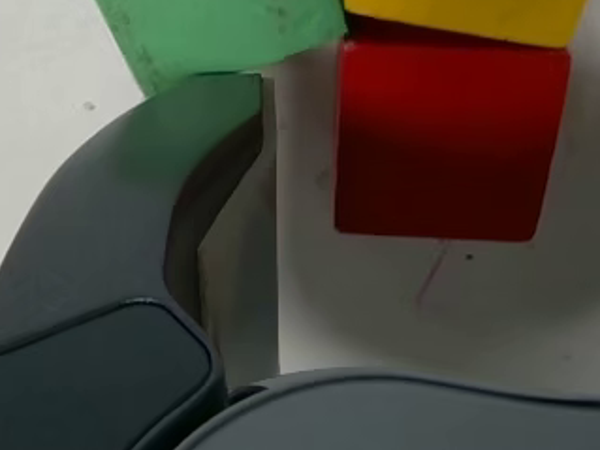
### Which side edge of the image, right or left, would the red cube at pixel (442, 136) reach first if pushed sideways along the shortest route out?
Right

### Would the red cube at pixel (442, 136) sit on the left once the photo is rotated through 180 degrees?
Yes

